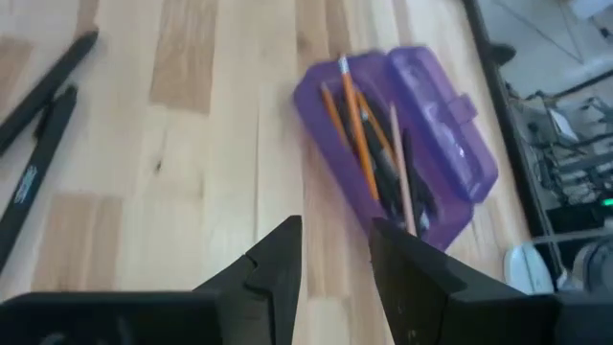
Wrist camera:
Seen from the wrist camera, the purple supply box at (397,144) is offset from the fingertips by 3.5 inches right.
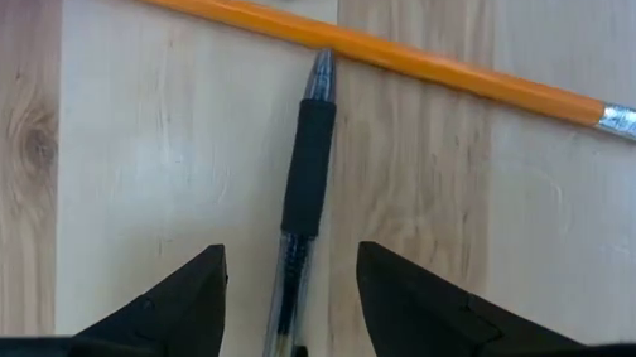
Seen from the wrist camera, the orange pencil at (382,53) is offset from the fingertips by 1.0 inches right.
